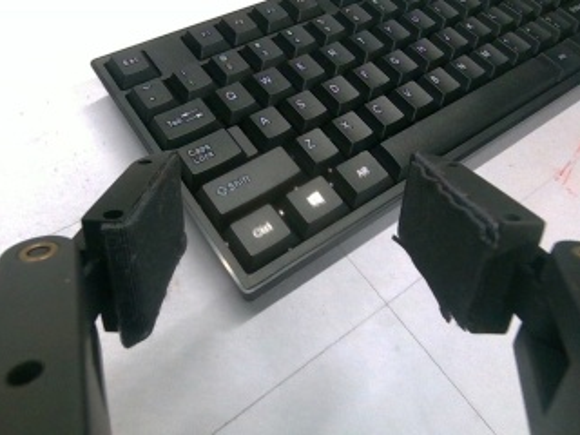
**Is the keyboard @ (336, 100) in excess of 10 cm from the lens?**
yes

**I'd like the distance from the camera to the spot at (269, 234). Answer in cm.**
13.5 cm

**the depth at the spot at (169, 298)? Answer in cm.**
13.7 cm

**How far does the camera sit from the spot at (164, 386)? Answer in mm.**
122 mm

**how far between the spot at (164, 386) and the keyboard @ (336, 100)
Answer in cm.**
12.8 cm

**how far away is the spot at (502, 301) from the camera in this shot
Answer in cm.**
8.0 cm

